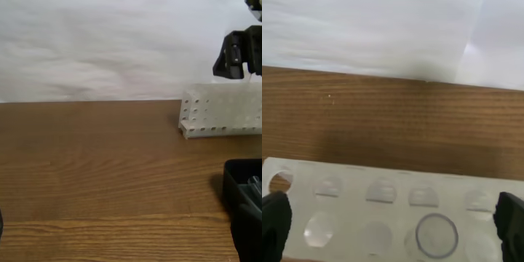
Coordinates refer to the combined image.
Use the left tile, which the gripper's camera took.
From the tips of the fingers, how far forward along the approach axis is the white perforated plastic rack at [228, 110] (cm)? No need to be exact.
36 centimetres
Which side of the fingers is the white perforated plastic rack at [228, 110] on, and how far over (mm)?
Right by 192 millimetres
